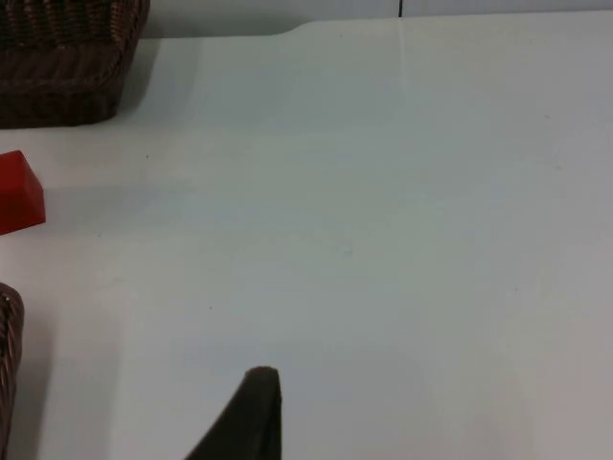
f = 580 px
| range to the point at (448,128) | 59 centimetres |
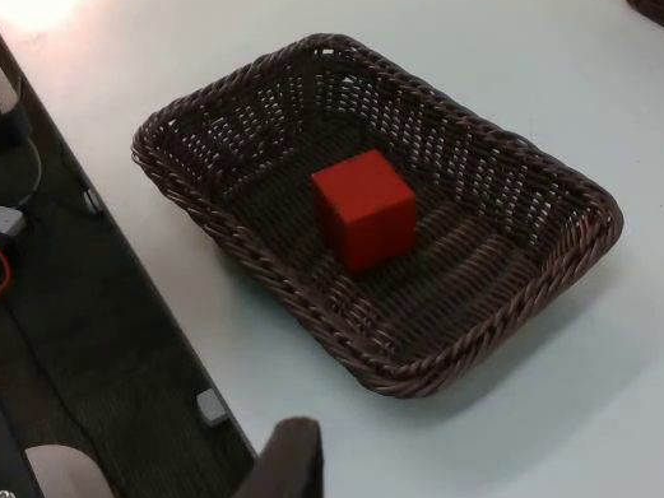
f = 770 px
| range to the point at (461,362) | 39 centimetres |
